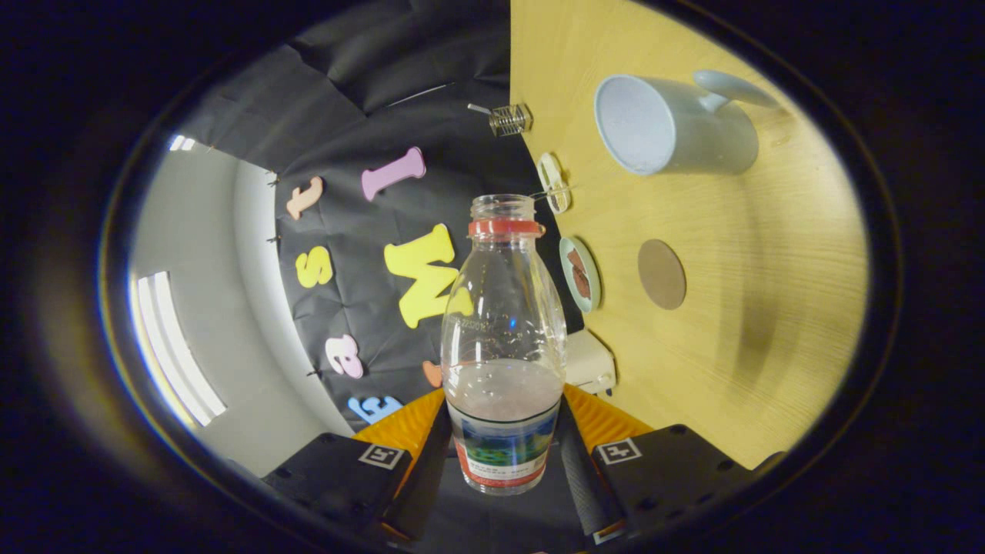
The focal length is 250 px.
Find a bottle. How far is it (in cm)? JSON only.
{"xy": [504, 329], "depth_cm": 9.5}
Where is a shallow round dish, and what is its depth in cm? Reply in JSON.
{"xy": [572, 245], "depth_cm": 57.3}
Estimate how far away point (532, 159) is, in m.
0.773
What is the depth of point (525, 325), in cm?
9.6
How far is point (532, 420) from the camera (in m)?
0.096
